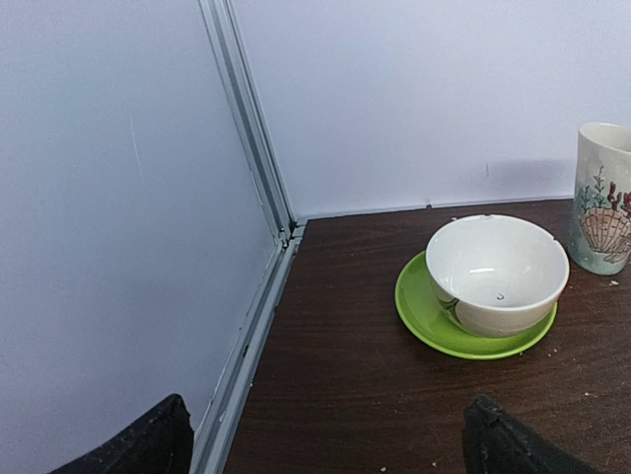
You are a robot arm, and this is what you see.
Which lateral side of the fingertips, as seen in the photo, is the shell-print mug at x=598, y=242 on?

Right.

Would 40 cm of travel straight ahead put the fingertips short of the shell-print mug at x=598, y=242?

No.

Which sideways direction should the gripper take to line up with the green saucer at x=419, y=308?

Right.

